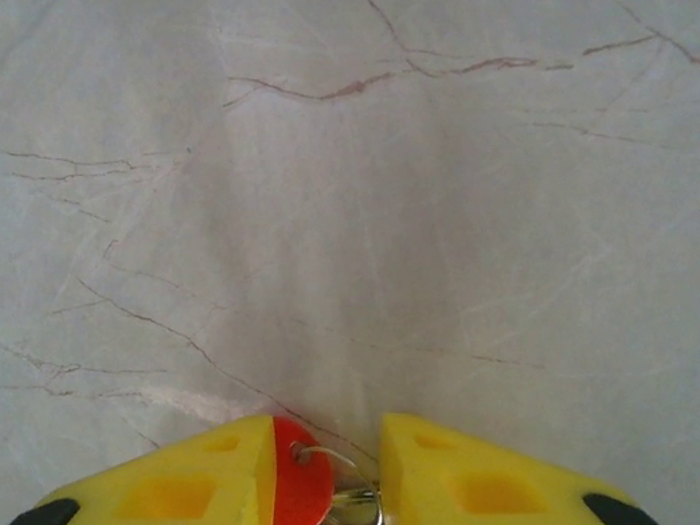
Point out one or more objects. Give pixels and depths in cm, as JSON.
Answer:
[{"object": "tiny red-headed silver key", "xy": [292, 490], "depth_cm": 9.6}]

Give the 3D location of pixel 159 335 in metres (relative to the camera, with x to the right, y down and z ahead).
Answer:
(-0.038, 0.014, 0.103)

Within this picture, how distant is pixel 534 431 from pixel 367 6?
0.08m

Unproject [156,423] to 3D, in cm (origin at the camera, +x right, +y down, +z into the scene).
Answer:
(-3.9, 3.3, 10.5)

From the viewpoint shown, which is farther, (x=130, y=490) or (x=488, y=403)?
(x=488, y=403)

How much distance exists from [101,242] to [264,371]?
0.04 metres

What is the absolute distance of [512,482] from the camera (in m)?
0.07

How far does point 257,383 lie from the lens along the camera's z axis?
9.9 centimetres

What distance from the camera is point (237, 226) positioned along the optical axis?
97 mm

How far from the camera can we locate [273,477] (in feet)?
0.30

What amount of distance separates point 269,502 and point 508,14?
87mm

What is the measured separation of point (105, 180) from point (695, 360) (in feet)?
0.35

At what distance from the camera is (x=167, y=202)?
0.10m

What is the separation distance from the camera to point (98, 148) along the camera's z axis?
101 millimetres

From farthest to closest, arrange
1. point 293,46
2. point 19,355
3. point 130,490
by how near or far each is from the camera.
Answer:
1. point 19,355
2. point 293,46
3. point 130,490

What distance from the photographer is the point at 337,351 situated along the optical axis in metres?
0.10

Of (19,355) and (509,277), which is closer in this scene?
(509,277)

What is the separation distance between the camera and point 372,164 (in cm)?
9.0
